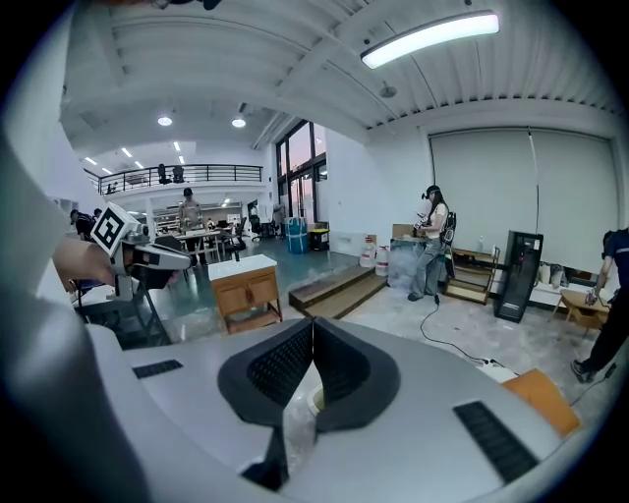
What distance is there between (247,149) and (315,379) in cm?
882.0

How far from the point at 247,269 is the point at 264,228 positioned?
5.898 metres

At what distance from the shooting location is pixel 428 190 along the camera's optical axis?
5.484 feet

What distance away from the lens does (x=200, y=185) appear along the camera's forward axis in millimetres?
5416

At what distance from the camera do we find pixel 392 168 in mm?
2370

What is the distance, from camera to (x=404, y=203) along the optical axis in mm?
2337

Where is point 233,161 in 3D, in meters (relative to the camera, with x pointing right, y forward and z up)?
(-3.970, 6.131, 4.190)

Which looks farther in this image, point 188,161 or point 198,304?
point 188,161

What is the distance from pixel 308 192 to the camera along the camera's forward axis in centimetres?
493.5

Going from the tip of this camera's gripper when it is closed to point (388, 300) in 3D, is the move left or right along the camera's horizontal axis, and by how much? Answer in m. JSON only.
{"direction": "right", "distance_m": 1.043}

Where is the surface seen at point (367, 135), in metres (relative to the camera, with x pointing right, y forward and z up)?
(1.047, 2.468, 2.251)

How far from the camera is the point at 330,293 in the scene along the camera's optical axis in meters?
1.955

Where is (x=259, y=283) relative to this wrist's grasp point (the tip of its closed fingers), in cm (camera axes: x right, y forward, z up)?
(-49.7, 119.1, -27.9)

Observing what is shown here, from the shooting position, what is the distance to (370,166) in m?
2.711

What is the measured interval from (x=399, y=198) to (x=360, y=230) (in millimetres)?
1063

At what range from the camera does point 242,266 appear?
1.324m

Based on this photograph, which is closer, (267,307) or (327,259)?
(267,307)

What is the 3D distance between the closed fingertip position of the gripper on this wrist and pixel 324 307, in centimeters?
177.0

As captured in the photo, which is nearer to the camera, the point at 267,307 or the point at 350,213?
the point at 267,307

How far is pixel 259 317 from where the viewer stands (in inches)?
59.20

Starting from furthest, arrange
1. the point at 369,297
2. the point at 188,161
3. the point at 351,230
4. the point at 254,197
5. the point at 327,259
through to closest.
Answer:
the point at 254,197 > the point at 188,161 > the point at 351,230 > the point at 327,259 > the point at 369,297

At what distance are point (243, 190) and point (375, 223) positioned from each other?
262.07 inches

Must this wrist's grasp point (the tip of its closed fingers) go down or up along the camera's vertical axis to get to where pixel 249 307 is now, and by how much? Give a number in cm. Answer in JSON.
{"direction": "down", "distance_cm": 51.1}

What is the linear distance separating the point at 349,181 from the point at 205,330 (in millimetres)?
3669

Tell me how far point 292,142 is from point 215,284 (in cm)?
622.4

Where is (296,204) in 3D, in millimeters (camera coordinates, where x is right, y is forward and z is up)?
(-717, 5620, 1654)

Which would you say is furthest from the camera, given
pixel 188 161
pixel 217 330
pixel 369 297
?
pixel 188 161
